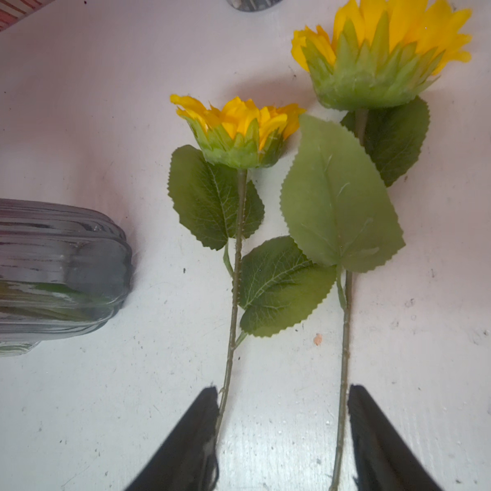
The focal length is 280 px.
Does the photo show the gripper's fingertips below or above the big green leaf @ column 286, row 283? below
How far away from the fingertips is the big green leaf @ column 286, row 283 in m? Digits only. 0.088
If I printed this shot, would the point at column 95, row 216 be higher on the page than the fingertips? yes
